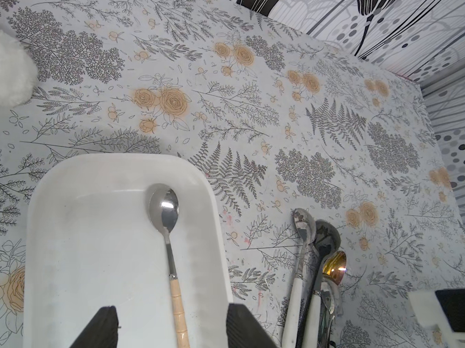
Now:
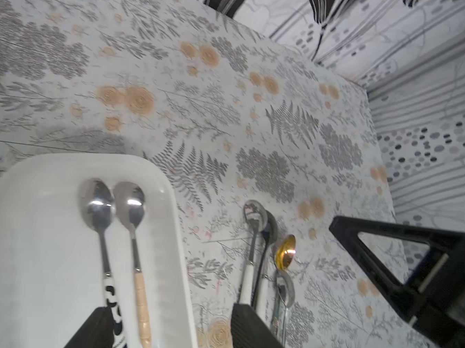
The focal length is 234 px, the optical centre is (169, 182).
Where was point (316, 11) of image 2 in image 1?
[361, 2]
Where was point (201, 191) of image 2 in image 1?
[239, 195]
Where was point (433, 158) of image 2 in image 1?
out of view
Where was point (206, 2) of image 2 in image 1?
[239, 2]
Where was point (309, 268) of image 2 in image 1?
[362, 282]
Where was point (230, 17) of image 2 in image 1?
[265, 15]
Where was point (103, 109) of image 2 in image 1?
[138, 111]
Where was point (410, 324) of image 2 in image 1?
moved
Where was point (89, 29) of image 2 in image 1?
[124, 35]
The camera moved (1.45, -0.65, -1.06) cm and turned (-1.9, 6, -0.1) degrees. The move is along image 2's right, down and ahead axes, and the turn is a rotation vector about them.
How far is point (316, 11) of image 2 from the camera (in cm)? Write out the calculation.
Match in image 1: (361, 2)
Lens distortion: small, but non-square pixels can throw off triangulation
Depth by eye ≈ 46.7 cm
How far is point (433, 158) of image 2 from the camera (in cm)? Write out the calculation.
Match in image 1: out of view, so can't triangulate
Depth by eye ≈ 53.7 cm
